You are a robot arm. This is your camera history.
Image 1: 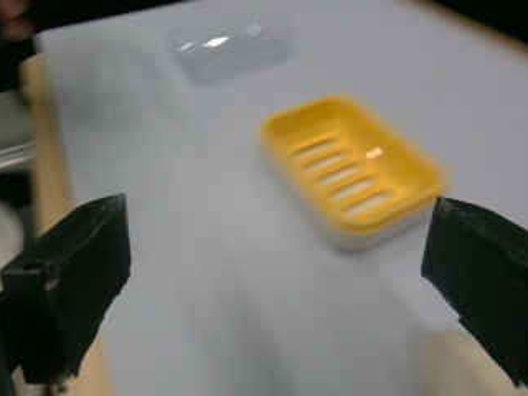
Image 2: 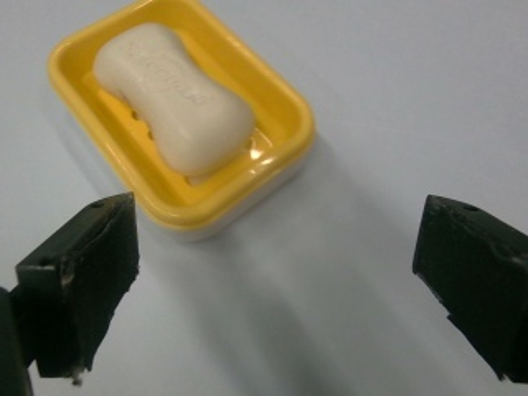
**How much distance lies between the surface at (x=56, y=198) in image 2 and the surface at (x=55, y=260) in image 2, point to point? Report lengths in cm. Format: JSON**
{"result_cm": 14.6}

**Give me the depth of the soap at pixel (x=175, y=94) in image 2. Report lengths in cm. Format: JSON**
{"result_cm": 16.6}

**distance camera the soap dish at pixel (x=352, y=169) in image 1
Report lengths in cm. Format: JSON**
{"result_cm": 29.6}

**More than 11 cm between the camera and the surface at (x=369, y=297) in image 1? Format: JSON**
{"result": true}

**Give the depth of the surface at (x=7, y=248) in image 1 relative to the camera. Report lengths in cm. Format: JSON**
{"result_cm": 27.6}

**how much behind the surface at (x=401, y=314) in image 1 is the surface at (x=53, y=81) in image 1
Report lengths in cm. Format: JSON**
{"result_cm": 17.0}

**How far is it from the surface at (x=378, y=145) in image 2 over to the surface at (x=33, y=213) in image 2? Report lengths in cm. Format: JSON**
{"result_cm": 19.6}

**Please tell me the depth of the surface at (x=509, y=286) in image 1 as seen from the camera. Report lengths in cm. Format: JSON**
{"result_cm": 6.9}

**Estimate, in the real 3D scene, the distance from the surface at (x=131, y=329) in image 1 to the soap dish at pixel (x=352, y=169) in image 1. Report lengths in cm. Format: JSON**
{"result_cm": 20.2}

